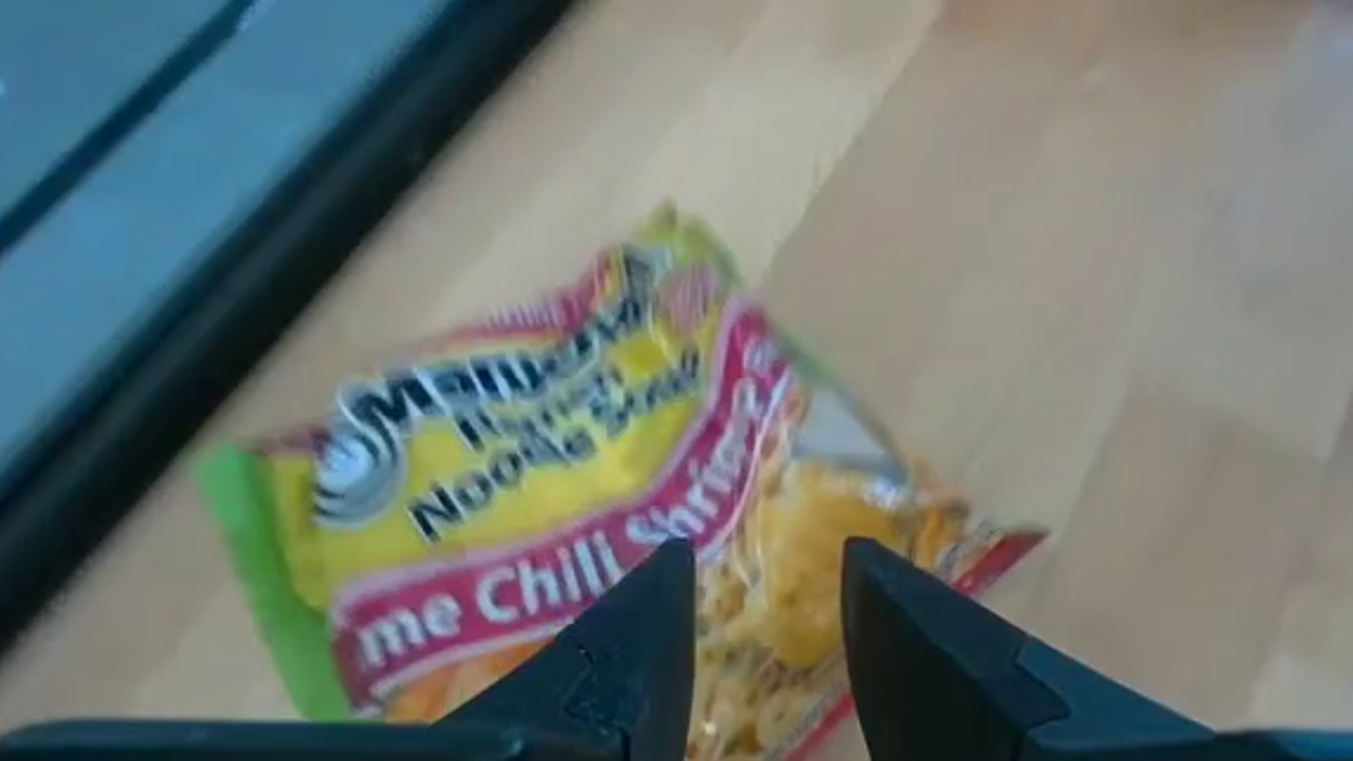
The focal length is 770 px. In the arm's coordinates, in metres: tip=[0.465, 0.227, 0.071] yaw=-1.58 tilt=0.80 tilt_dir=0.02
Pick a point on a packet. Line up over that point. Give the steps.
Packet: at (617, 421)
Where the gripper would land: (755, 617)
Gap right in the picture ~ -0.027 m
Gap up in the picture ~ 0.041 m
Picture right, in the arm's axes = (cos(yaw), sin(yaw)) = (cos(-1.58), sin(-1.58)) = (-0.009, -1.000)
Picture up, in the arm's axes = (-sin(yaw), cos(yaw)) = (1.000, -0.009)
Move = gap right * picture right + gap up * picture up = -0.027 * (-0.009, -1.000) + 0.041 * (1.000, -0.009) = (0.041, 0.027) m
New position = tip + move = (0.465, 0.227) + (0.041, 0.027) = (0.506, 0.254) m
Distance to move = sqrt(0.041**2 + 0.027**2) = 0.049 m
Lined up to begin with (within 0.02 m)? 0.049 >= 0.02, so no
